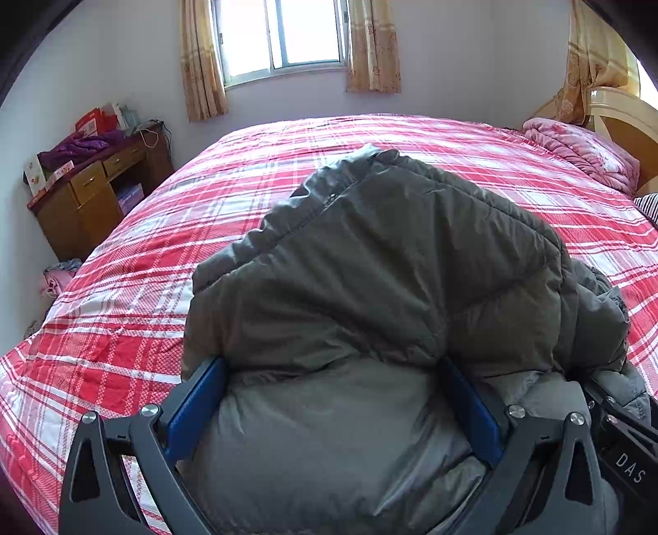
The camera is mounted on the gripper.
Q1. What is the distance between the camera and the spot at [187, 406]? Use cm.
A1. 7.0 cm.

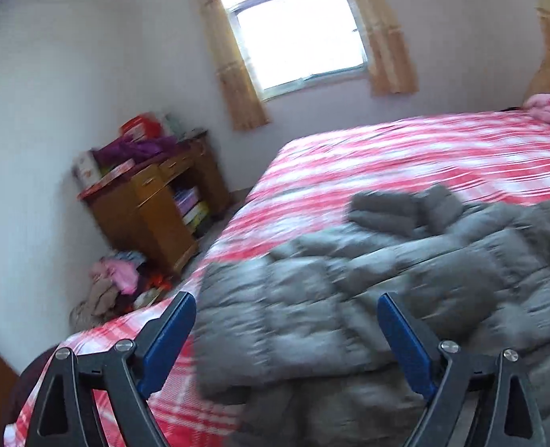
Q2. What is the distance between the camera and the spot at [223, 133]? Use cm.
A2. 214.1 cm.

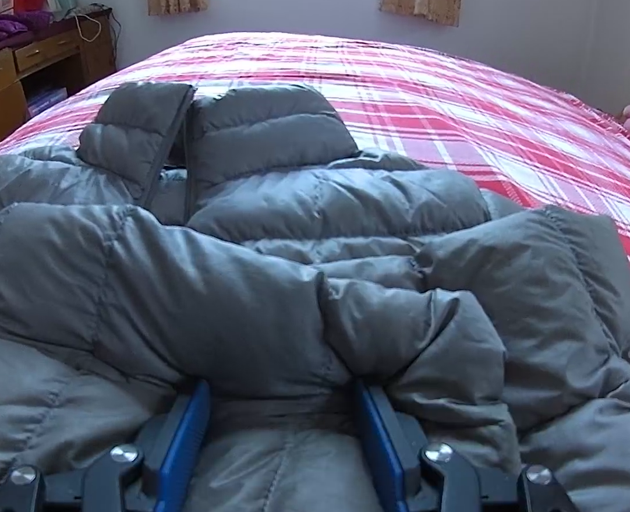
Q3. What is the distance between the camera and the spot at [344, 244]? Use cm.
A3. 14.8 cm.

